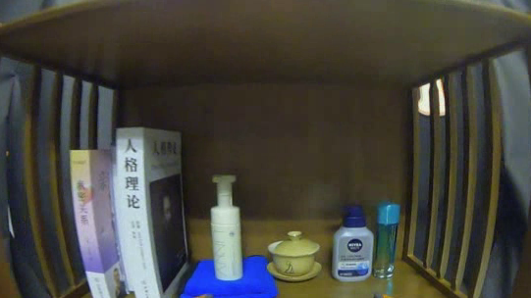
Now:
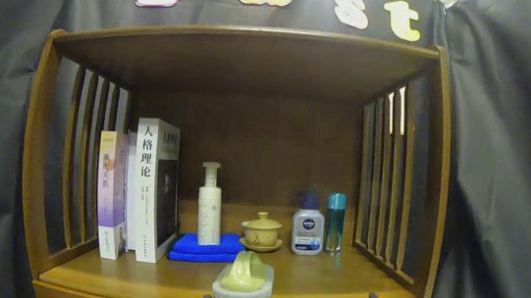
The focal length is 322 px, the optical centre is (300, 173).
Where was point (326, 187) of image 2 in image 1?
[372, 196]
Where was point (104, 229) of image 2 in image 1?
[93, 275]
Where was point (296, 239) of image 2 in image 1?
[339, 264]
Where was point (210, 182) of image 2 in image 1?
[224, 201]
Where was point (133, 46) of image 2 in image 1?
[99, 28]
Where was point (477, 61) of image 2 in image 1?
hidden
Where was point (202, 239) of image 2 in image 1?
[220, 273]
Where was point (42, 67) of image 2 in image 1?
out of view
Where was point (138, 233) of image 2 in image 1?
[136, 278]
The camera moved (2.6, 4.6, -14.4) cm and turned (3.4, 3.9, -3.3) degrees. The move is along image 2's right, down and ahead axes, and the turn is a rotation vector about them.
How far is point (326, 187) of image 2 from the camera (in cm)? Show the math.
Same point in image 1: (372, 196)
Lens distortion: small
Corrected for the turn = (372, 196) rotated by (-3.4, -3.9, 3.3) degrees = (348, 218)
Disparity in y = 218 − 187 = 31 px
Pixels from centre = 218 − 173 = 45 px
Depth = (focal length × move down − pixels from centre × move ahead) / disparity = (322 × 4.6 − 45 × (-14.4)) / 31 = (1481.2 − (-648)) / 31 = 2129.2 / 31 = 68.7 cm
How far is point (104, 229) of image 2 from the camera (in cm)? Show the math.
Same point in image 1: (93, 275)
Lens distortion: too large to triangulate
Depth by eye ≈ 43.2 cm
